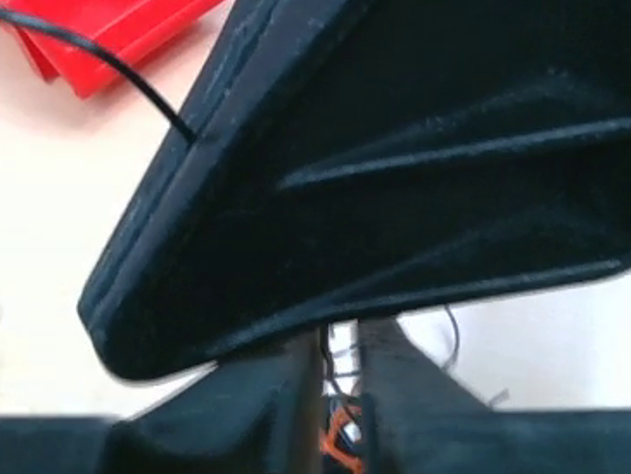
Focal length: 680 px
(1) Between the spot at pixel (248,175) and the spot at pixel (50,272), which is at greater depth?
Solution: spot at pixel (50,272)
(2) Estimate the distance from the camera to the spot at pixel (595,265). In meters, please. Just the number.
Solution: 0.10
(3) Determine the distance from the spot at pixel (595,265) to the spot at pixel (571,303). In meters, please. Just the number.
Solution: 0.28
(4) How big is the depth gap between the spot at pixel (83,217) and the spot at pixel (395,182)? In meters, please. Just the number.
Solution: 0.31
